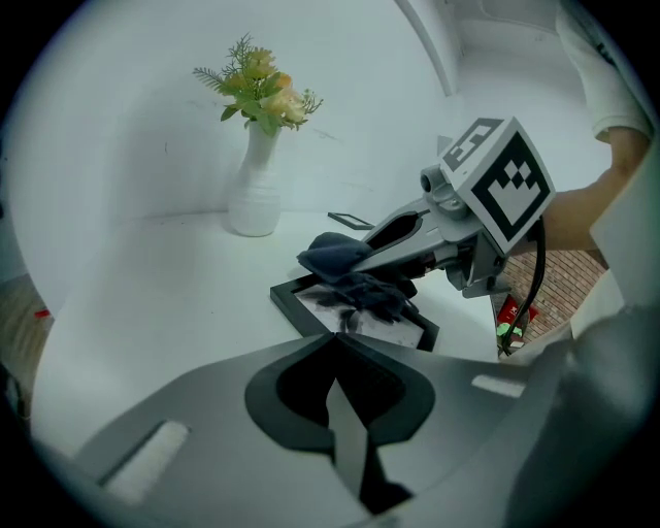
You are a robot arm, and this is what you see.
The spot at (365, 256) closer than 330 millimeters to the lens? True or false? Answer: True
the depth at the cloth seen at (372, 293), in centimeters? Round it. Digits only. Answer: 15
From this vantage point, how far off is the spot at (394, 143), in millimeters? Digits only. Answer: 703
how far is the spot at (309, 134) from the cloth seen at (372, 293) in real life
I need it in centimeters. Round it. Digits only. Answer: 52
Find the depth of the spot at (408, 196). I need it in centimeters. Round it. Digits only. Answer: 111
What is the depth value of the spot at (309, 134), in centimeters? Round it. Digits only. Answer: 42
